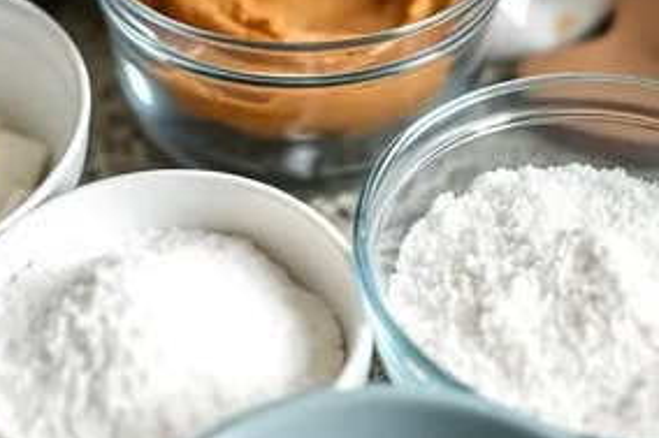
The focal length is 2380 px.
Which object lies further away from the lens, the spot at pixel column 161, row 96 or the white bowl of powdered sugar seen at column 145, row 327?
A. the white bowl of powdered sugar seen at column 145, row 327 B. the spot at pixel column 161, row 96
B. the spot at pixel column 161, row 96
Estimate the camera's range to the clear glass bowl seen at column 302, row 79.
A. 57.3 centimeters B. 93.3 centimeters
B. 93.3 centimeters
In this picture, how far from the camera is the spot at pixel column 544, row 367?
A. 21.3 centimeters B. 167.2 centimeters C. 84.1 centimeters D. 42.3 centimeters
C. 84.1 centimeters
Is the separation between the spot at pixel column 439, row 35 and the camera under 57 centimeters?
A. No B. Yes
A. No
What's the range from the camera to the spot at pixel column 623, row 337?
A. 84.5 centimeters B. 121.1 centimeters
A. 84.5 centimeters
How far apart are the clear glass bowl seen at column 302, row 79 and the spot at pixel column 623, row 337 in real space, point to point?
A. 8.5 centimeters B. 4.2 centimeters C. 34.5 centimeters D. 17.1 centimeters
D. 17.1 centimeters
